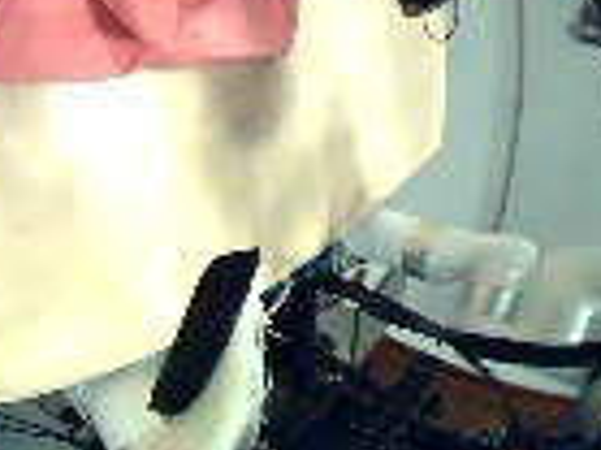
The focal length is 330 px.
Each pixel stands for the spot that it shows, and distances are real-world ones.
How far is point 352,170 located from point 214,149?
0.256 meters

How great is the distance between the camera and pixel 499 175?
47.99 inches

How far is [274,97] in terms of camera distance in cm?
31.7

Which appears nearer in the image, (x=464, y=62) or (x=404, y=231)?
(x=404, y=231)

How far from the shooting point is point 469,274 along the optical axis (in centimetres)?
50.8

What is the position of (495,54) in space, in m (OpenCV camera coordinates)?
(0.707, -0.488, 0.986)

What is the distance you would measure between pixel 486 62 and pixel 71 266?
127.0 centimetres

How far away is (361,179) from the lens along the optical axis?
20.56 inches

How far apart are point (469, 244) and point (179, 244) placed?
41.8 centimetres

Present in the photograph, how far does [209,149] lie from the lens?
28.2cm

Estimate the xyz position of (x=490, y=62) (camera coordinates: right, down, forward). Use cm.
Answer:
(69.6, -46.9, 101.2)

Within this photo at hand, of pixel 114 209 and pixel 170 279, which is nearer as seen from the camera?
pixel 114 209

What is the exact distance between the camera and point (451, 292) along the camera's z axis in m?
1.601

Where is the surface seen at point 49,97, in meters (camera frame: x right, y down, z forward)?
(-0.160, -0.066, 0.162)

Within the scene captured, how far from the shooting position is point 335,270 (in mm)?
648

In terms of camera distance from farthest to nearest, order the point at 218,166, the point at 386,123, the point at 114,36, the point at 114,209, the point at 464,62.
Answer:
the point at 464,62 > the point at 386,123 > the point at 218,166 > the point at 114,209 > the point at 114,36

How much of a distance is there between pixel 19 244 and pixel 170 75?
17.2cm

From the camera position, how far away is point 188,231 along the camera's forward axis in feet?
0.999

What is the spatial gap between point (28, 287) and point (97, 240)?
67 millimetres

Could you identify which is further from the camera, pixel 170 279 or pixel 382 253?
pixel 382 253

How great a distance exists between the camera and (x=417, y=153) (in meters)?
0.692

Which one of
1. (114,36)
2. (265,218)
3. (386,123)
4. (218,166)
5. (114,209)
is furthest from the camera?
(386,123)

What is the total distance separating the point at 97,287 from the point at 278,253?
0.714ft
